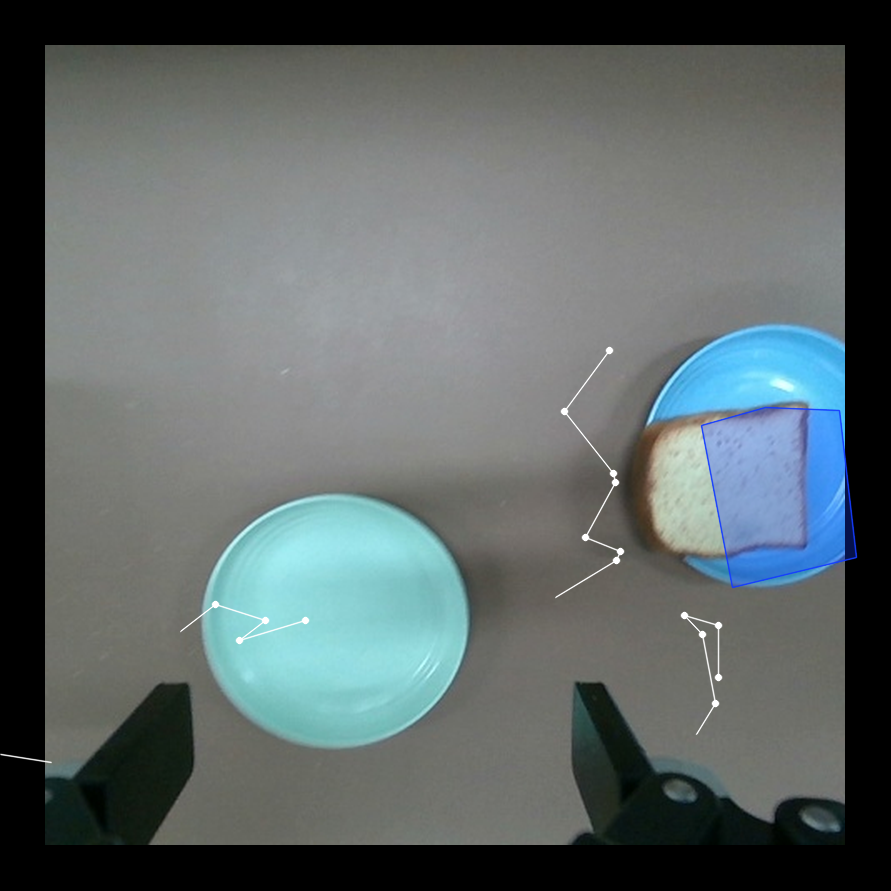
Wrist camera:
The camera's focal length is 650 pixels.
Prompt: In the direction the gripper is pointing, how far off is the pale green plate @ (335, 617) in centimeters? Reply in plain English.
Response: About 33.6 cm, forward only.

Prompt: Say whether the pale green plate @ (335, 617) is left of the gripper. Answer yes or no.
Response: yes

